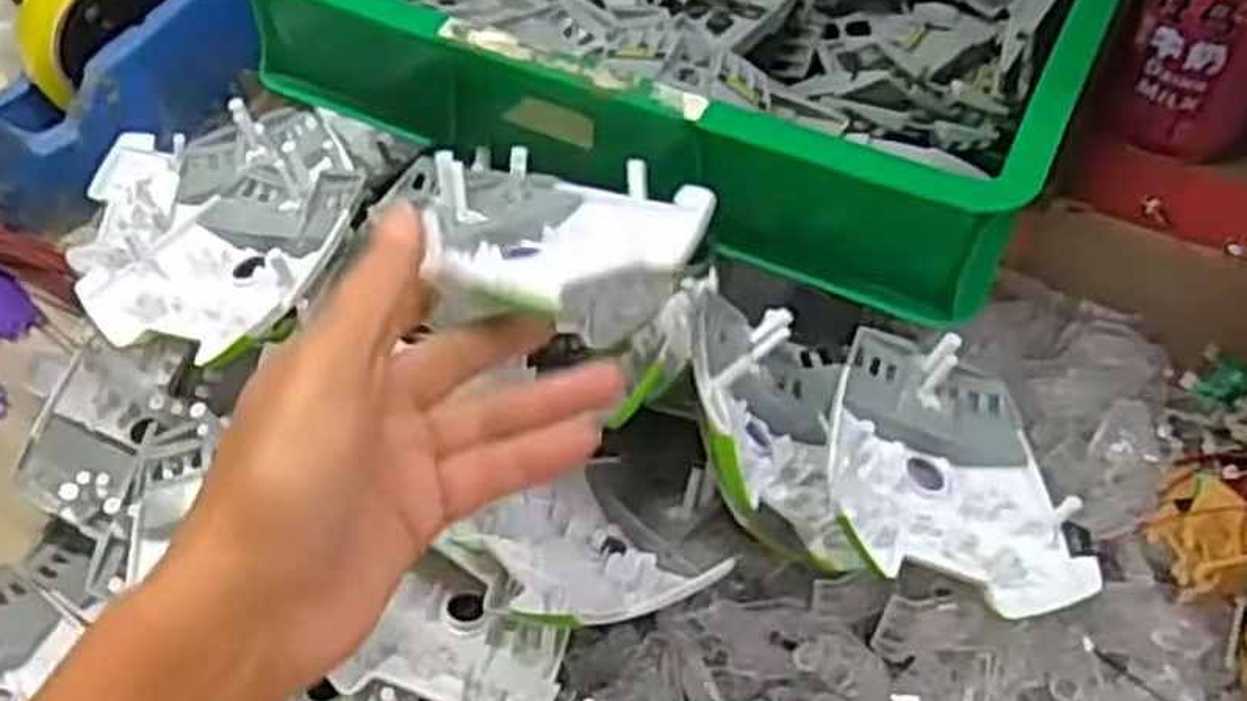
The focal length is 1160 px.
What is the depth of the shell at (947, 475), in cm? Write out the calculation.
Edge pixels: (860, 330), (1015, 620)
Physical span ≈ 12.4 cm
Span in pixels = √((1015 - 860)² + (620 - 330)²) = 329 px
Distance = focal length · physical span / span in pixels = 1160 · 12.4 / 329 = 43.7 cm
